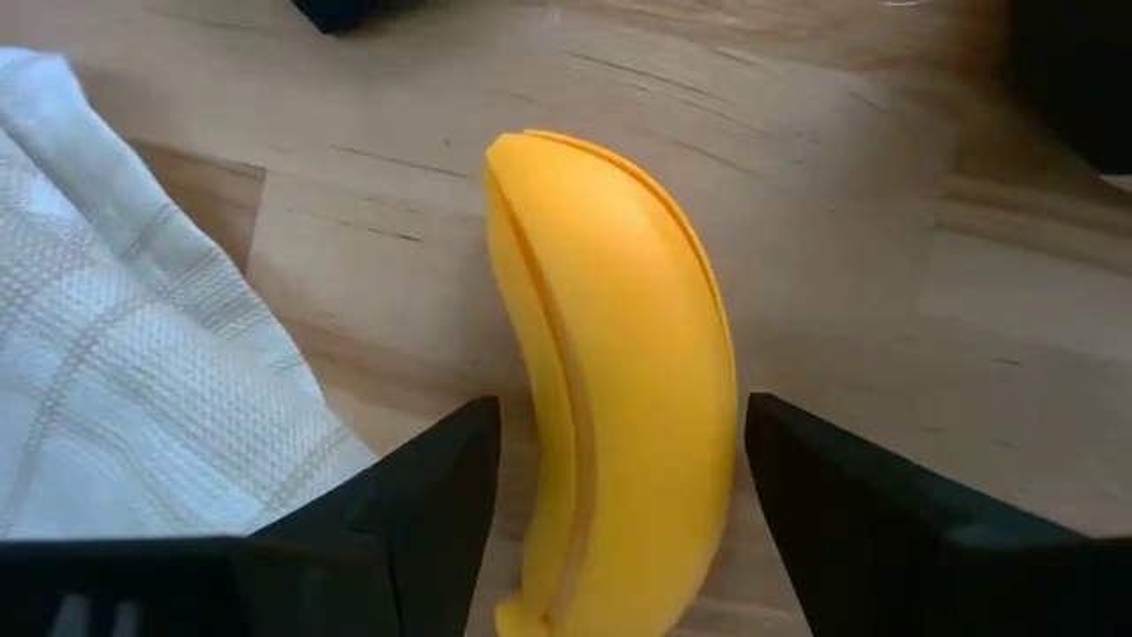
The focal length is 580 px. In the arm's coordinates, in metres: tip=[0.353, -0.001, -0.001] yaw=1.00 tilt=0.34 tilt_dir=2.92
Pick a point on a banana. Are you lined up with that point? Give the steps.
Banana: pixel (609, 383)
Spot straight below the gripper: (632, 418)
Gap right in the image ≈ -0.004 m
Gap up in the image ≈ 0.008 m
Image right, in the arm's axes = (cos(yaw), sin(yaw)) = (cos(1.00), sin(1.00)) = (0.540, 0.841)
Image up, in the arm's axes = (-sin(yaw), cos(yaw)) = (-0.841, 0.540)
Move = gap right × image right + gap up × image up = -0.004 × (0.540, 0.841) + 0.008 × (-0.841, 0.540) = (-0.009, 0.001) m
New position = tip + move = (0.353, -0.001) + (-0.009, 0.001) = (0.344, 0.000) m
Distance to move = √((-0.009)² + 0.001²) = 0.009 m
Lined up (within 0.02 m)? 0.009 < 0.02, so yes
